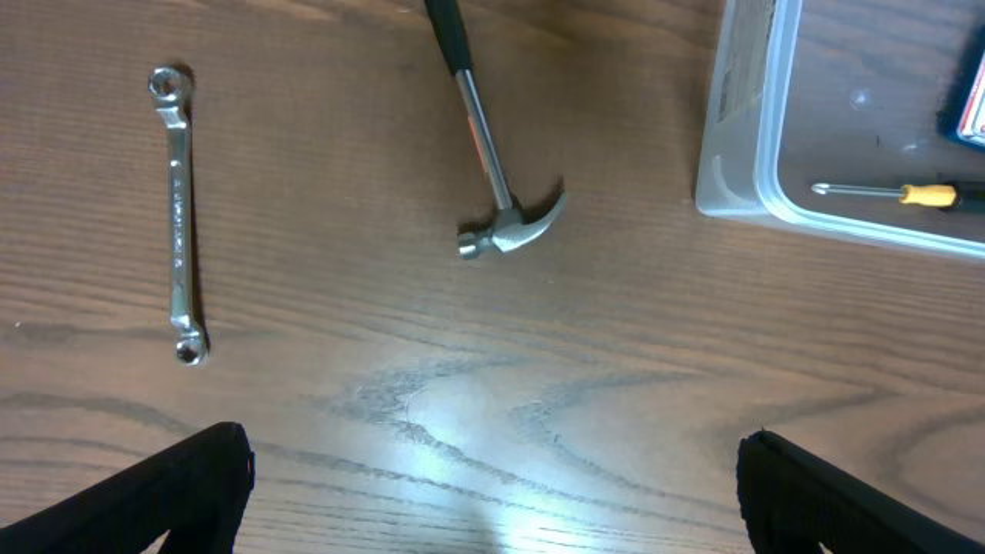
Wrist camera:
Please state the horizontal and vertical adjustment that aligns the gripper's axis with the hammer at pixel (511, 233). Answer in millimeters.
9 mm to the right, 27 mm down.
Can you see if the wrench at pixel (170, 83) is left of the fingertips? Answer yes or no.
Yes.
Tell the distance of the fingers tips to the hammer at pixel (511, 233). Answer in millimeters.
Roughly 189 mm.
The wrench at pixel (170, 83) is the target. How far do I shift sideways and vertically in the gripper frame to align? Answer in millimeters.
185 mm to the left, 47 mm up.
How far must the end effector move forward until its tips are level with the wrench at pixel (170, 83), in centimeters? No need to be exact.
Roughly 23 cm.
